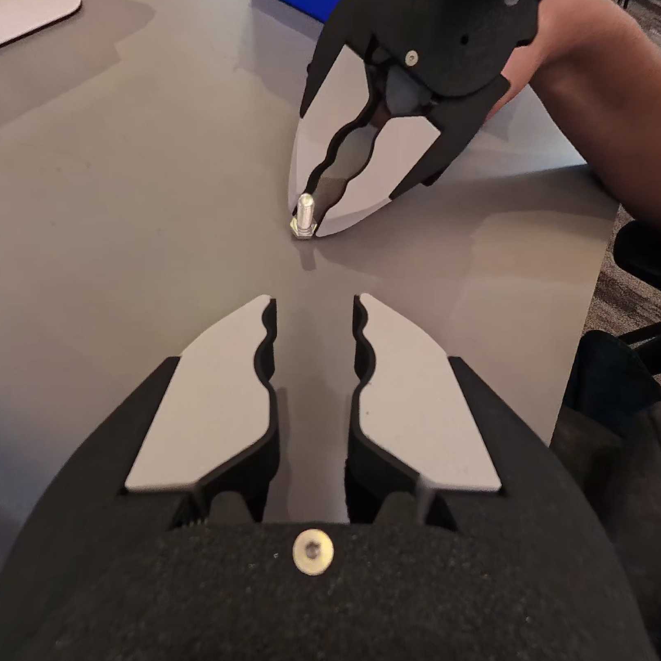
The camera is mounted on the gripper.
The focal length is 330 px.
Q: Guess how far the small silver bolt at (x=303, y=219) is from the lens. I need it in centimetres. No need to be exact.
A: 20
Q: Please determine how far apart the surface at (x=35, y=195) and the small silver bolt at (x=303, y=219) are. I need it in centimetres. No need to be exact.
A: 17
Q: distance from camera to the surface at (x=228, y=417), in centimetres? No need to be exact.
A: 7
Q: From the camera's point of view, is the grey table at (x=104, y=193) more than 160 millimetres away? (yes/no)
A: Yes
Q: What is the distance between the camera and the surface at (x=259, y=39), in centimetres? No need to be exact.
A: 30
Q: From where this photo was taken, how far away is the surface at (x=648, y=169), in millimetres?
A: 285
